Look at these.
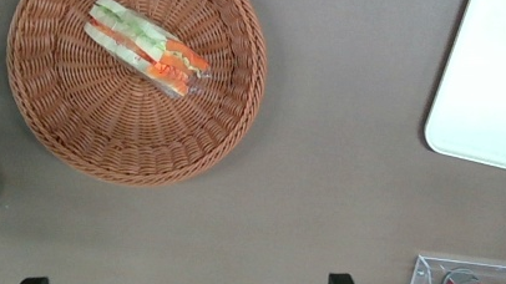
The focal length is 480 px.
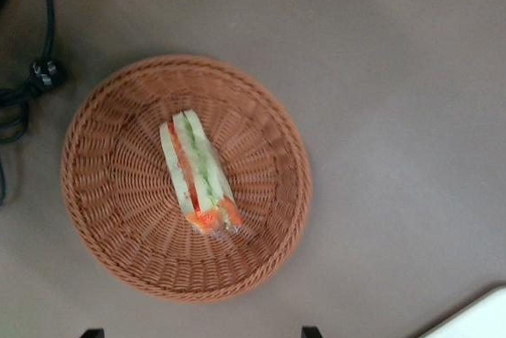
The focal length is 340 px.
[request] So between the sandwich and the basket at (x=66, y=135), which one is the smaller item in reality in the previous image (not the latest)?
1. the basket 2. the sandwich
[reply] 2
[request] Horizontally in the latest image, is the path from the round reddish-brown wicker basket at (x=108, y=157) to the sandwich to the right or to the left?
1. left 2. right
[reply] 2
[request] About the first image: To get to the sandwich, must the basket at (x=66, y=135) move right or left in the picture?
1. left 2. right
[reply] 2
